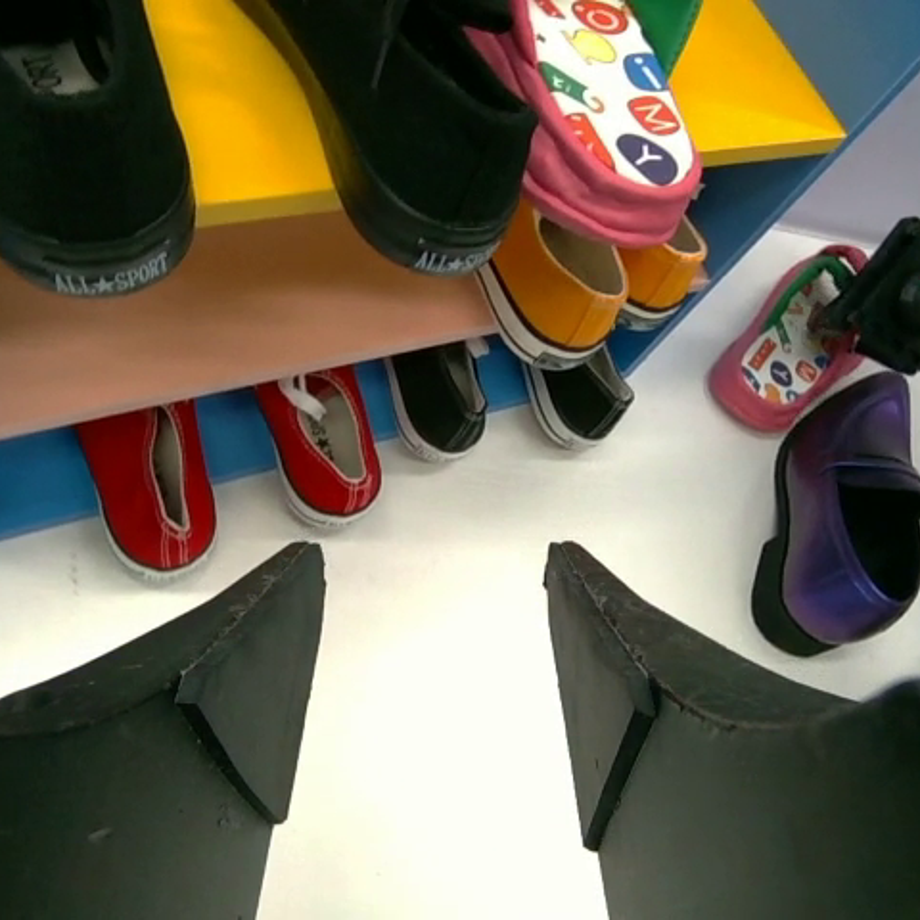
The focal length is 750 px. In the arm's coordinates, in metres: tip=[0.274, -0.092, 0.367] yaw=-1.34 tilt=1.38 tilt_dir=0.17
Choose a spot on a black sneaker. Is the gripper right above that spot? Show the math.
Black sneaker: at (106, 183)
Spot straight below the gripper: (279, 762)
Offset right in the image ~ -0.086 m
Offset up in the image ~ 0.110 m
Image right, in the arm's axes = (cos(yaw), sin(yaw)) = (cos(-1.34), sin(-1.34)) = (0.229, -0.973)
Image up, in the arm's axes = (-sin(yaw), cos(yaw)) = (0.973, 0.229)
Move = offset right * image right + offset up * image up = -0.086 * (0.229, -0.973) + 0.110 * (0.973, 0.229) = (0.087, 0.109) m
New position = tip + move = (0.274, -0.092) + (0.087, 0.109) = (0.361, 0.017) m
Length of the move = sqrt(0.087**2 + 0.109**2) = 0.139 m
Lined up (within 0.02 m)? 0.139 >= 0.02, so no
